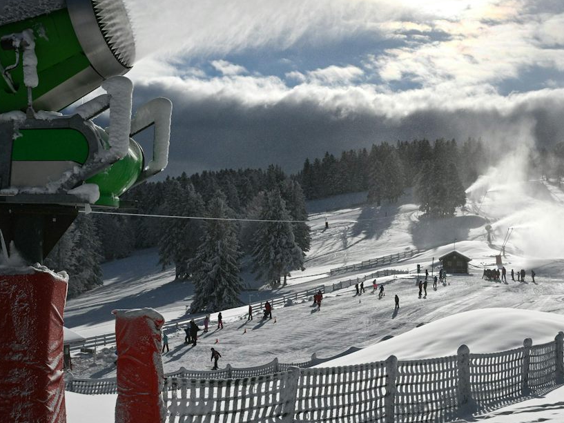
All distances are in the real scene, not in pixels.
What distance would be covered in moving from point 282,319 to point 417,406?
31713mm

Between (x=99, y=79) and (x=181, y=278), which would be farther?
(x=181, y=278)

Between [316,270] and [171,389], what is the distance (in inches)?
2450

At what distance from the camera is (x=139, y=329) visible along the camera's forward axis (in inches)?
243

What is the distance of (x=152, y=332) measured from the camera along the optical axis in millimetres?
6189

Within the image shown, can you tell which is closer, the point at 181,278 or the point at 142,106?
the point at 142,106

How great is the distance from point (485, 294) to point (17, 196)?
41239 millimetres

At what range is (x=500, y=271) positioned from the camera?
50.9m

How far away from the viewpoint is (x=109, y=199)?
4653 mm

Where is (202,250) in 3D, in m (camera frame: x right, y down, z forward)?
(-6.40, 3.06, 53.57)

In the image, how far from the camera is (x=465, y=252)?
2777 inches

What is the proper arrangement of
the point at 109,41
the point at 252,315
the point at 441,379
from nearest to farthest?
the point at 109,41
the point at 441,379
the point at 252,315

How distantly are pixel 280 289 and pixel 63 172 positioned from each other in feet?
182

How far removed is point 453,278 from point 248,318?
60.1 ft

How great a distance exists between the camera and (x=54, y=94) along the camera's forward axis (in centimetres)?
462

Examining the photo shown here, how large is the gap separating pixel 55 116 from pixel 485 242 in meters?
76.6

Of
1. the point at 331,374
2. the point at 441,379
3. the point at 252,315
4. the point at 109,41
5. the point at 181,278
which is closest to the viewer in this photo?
the point at 109,41

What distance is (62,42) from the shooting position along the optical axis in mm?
4385

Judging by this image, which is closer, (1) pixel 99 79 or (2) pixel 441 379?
(1) pixel 99 79

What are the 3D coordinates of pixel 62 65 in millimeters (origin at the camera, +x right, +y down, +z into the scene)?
(-1505, -1015, 4476)

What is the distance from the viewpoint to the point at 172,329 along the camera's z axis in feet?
139

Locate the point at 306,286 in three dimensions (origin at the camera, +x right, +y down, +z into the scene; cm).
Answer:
(221, 651, 5712)

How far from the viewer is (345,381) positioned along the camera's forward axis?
8.75m
